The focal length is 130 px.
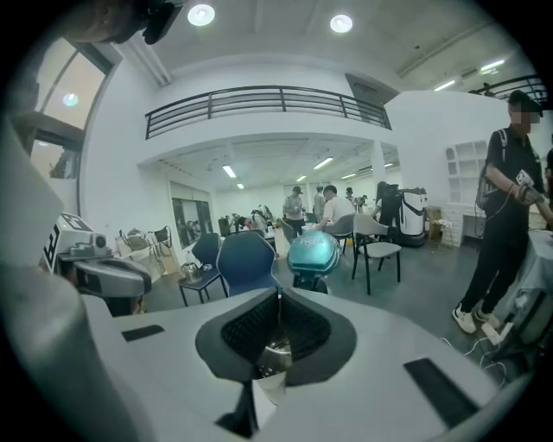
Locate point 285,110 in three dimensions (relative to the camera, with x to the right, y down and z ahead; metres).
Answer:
(0.148, -2.388, 2.304)

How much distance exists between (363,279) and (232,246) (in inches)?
66.53

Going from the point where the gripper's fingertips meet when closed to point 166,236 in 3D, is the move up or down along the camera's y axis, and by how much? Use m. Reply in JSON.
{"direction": "down", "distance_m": 0.203}

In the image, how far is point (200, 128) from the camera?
77.51 inches

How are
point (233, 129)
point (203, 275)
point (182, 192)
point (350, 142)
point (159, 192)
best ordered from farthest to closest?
point (182, 192) > point (350, 142) > point (159, 192) > point (233, 129) > point (203, 275)

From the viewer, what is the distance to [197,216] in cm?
515.7

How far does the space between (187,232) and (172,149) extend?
3.279 meters

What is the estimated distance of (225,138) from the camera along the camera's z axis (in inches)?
83.29

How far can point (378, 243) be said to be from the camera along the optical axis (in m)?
1.409

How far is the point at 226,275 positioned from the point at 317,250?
102.6cm

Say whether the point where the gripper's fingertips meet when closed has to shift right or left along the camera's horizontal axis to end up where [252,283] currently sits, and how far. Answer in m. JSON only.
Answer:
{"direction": "left", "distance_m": 0.226}

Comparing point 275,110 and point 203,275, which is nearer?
point 203,275

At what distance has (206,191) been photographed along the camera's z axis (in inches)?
217.86

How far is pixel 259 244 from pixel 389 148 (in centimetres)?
520.7

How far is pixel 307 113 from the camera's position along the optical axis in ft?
7.284

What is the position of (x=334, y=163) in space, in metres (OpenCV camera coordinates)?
(2.381, -2.486, 5.029)

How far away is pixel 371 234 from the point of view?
1480 millimetres

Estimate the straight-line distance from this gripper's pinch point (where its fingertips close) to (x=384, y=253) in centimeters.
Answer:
155.4

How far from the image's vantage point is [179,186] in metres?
3.827

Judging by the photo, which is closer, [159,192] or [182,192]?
[159,192]

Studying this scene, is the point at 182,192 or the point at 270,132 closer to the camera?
the point at 270,132

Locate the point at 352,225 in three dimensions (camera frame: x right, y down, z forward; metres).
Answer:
(1.099, 0.056, 1.807)

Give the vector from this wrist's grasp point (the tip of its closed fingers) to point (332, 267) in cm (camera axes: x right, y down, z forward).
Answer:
(9.6, 2.2, 9.6)

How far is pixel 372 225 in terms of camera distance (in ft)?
4.837

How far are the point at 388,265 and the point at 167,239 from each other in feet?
12.453

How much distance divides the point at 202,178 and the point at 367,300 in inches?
233.72

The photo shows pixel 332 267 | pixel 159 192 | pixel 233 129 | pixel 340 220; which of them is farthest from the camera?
pixel 159 192
